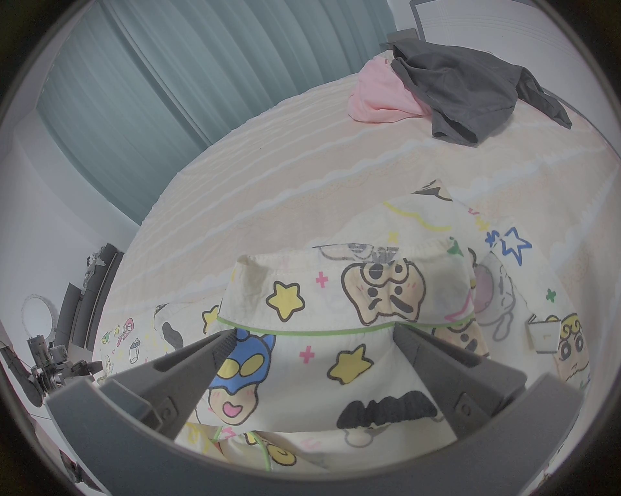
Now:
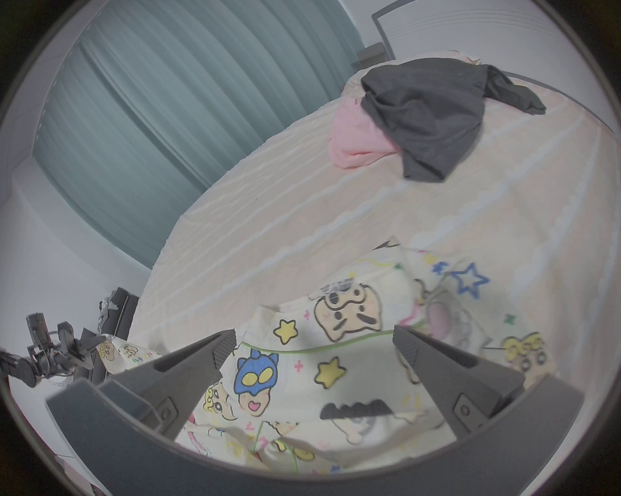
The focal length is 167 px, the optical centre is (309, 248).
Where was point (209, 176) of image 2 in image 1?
[212, 136]
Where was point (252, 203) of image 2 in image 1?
[255, 153]
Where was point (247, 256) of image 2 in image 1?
[241, 200]
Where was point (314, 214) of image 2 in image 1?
[326, 159]
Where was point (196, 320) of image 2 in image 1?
[173, 270]
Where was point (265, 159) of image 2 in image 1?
[274, 117]
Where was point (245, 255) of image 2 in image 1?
[238, 200]
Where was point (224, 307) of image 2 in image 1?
[205, 254]
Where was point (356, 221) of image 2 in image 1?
[377, 167]
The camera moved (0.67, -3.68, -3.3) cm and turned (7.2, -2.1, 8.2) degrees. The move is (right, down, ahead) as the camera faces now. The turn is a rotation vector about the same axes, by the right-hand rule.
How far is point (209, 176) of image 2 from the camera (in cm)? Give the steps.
In image 1: (212, 136)
Lens distortion: too large to triangulate
Estimated depth: about 123.4 cm
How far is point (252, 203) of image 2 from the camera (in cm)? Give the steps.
In image 1: (255, 153)
Lens distortion: too large to triangulate
Estimated depth: about 37.7 cm
